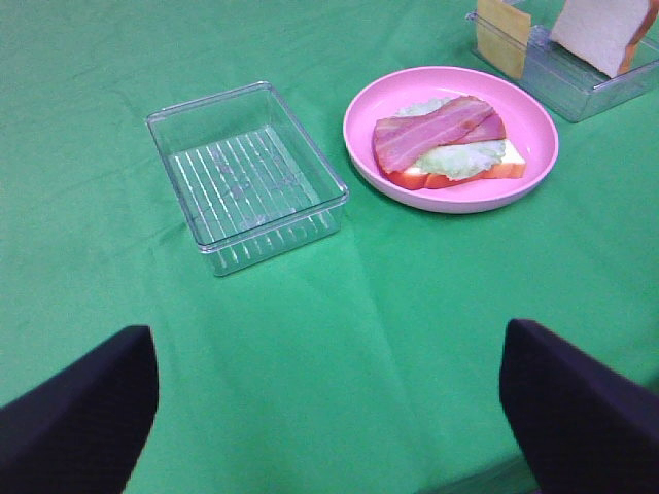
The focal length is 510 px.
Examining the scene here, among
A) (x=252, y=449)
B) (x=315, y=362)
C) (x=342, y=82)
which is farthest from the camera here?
(x=342, y=82)

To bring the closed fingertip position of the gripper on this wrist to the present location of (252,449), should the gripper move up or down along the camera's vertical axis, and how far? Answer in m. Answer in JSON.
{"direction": "down", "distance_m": 0.118}

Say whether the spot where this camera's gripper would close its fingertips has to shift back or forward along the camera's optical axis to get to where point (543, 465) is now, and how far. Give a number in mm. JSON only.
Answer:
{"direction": "back", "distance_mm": 18}

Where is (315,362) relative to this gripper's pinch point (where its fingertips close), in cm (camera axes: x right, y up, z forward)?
(-0.9, -7.2, 25.9)

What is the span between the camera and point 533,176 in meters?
0.48

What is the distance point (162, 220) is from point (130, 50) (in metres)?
0.32

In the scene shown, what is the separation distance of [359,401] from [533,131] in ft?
1.09

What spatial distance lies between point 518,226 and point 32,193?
1.525ft

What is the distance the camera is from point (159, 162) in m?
0.53

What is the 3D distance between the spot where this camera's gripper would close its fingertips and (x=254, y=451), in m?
0.26

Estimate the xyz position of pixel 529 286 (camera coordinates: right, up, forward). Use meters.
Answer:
(0.167, -0.051, 0.422)

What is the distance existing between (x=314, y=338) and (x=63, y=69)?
498mm

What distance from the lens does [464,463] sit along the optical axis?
33.5cm

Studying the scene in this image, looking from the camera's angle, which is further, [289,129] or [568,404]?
[289,129]

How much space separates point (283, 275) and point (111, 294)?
14.2 centimetres

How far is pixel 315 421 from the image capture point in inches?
13.88

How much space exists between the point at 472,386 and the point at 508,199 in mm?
176

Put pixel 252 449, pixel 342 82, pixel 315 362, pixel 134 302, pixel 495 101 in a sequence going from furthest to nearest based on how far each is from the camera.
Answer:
pixel 342 82, pixel 495 101, pixel 134 302, pixel 315 362, pixel 252 449

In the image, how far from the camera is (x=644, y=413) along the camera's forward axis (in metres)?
0.08

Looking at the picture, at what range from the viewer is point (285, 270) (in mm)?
436

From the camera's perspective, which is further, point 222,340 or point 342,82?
point 342,82

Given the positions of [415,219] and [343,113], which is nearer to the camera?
[415,219]

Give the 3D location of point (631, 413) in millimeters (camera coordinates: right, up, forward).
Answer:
(47, -29, 79)

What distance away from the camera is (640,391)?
0.284ft

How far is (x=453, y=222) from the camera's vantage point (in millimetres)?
468

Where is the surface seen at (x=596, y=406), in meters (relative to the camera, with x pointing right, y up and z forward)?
(0.044, -0.030, 0.084)

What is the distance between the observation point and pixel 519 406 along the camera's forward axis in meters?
0.11
